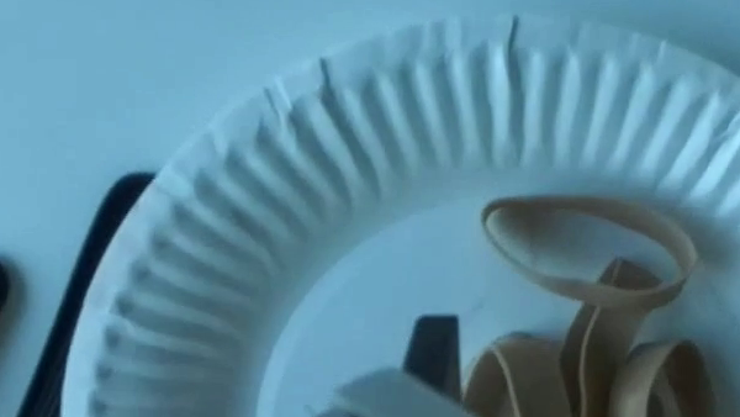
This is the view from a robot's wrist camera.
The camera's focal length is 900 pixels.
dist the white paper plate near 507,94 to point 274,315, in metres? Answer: 0.085
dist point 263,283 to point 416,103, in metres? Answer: 0.062
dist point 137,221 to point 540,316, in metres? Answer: 0.102
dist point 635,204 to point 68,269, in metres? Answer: 0.149
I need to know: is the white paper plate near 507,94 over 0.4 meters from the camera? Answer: No.
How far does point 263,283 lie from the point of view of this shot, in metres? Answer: 0.241
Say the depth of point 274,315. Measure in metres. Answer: 0.245
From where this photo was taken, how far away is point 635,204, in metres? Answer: 0.223
